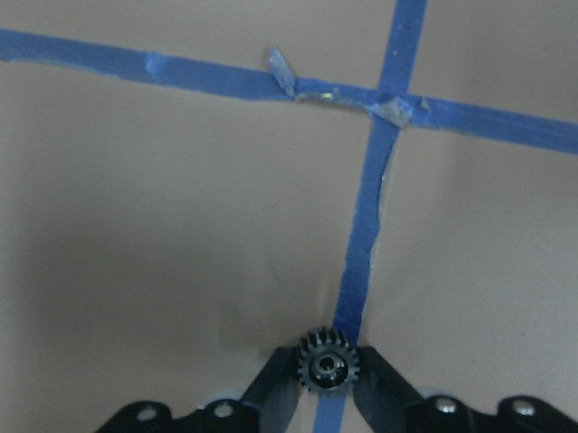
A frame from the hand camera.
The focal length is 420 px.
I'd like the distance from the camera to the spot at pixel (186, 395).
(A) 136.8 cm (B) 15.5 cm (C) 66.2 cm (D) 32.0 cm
B
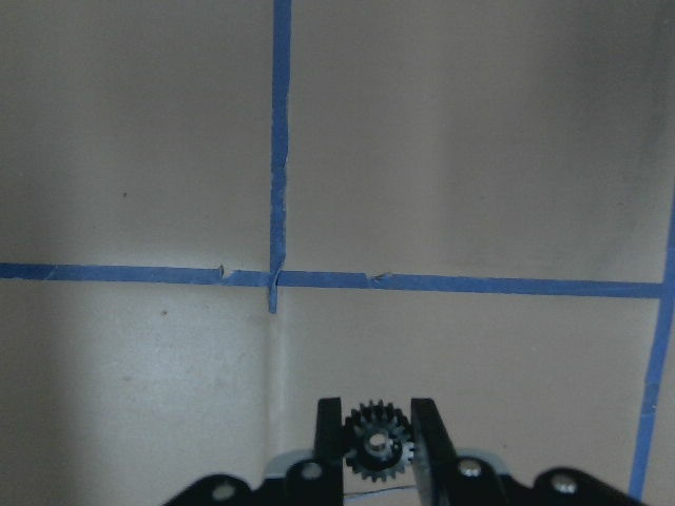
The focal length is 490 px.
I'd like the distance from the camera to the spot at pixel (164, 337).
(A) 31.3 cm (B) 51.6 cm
A
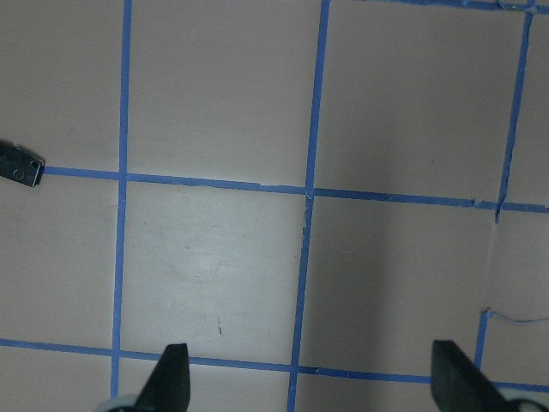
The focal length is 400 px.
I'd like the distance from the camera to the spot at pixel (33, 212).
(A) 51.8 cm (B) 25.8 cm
A
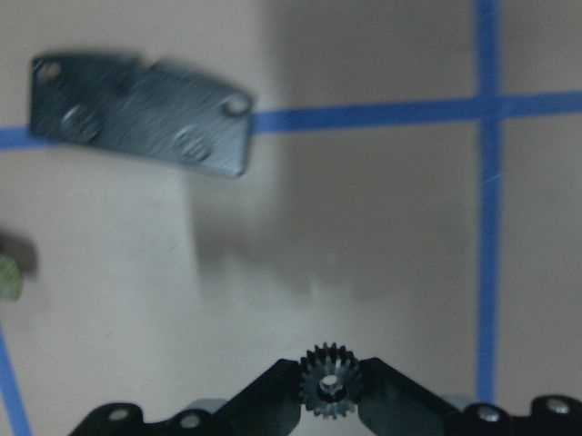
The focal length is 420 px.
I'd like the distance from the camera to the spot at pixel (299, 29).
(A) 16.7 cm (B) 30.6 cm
A
